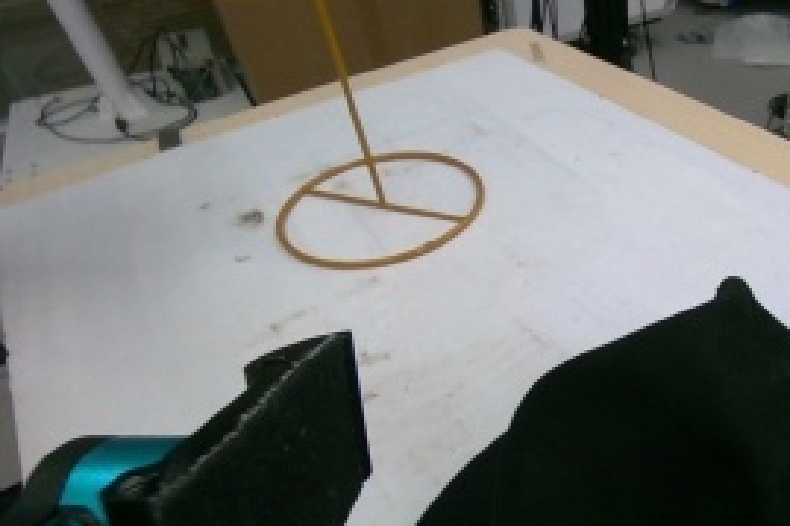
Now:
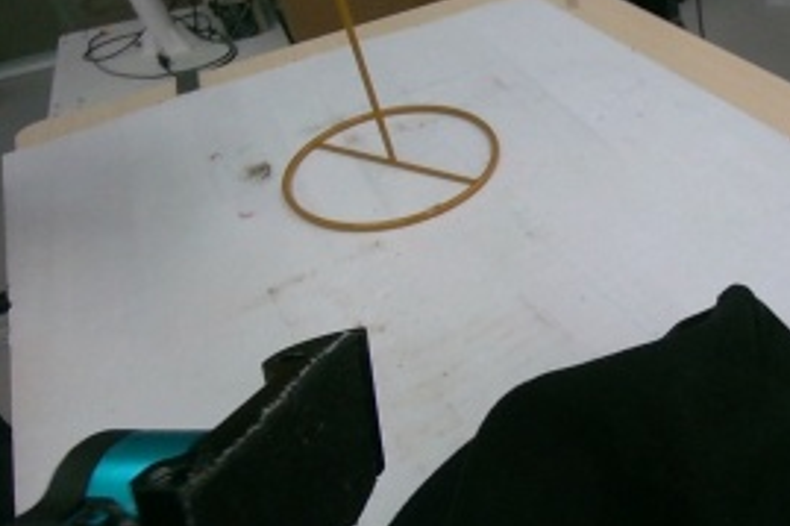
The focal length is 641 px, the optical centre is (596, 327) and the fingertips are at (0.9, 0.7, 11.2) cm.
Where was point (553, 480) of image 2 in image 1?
[594, 440]
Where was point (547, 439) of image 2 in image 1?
[584, 408]
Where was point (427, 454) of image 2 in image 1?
[441, 466]
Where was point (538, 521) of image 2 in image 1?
[585, 475]
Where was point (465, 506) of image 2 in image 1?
[512, 475]
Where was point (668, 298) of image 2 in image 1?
[654, 314]
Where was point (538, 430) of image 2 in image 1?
[574, 403]
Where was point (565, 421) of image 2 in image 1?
[600, 391]
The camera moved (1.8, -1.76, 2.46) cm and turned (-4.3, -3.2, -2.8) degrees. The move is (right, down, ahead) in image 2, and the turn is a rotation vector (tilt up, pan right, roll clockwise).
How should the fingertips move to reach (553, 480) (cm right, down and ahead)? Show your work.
Same point in image 1: (594, 440)
Lens distortion: small
With the camera's turn undone = (594, 440) rotated by (4.3, 3.2, 2.8) degrees = (625, 392)
Disparity in y = 392 - 480 = -88 px
Pixels from centre = 392 - 327 = 65 px
Depth = (focal length * move down - pixels from centre * move ahead) / disparity = (641 * (-1.76) - 65 * 2.46) / (-88) = (-1128.16 - 159.9) / (-88) = -1288.06 / (-88) = 14.6 cm
Right of the camera = (x - centre x) * depth / focal length = (553 - 596) * 14.6 / 641 = -1.0 cm
Down from the camera = (y - centre y) * depth / focal length = (480 - 327) * 14.6 / 641 = 3.5 cm
From the fingertips = (right, down, depth) - fingertips = (-1.0, 3.5, 14.6) - (0.9, 0.7, 11.2) = (-1.9, 2.8, 3.4) cm
Between the fingers? no
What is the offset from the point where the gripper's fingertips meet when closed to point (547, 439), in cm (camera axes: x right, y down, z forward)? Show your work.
Same point in image 1: (584, 408)
Lens distortion: small
With the camera's turn undone = (584, 408) rotated by (4.3, 3.2, 2.8) degrees = (617, 360)
Disparity in y = 360 - 439 = -79 px
Pixels from centre = 360 - 327 = 33 px
Depth = (focal length * move down - pixels from centre * move ahead) / disparity = (641 * (-1.76) - 33 * 2.46) / (-79) = (-1128.16 - 81.18) / (-79) = -1209.34 / (-79) = 15.3 cm
Right of the camera = (x - centre x) * depth / focal length = (547 - 596) * 15.3 / 641 = -1.2 cm
Down from the camera = (y - centre y) * depth / focal length = (439 - 327) * 15.3 / 641 = 2.7 cm
From the fingertips = (right, down, depth) - fingertips = (-1.2, 2.7, 15.3) - (0.9, 0.7, 11.2) = (-2.1, 2.0, 4.1) cm
Between the fingers? no
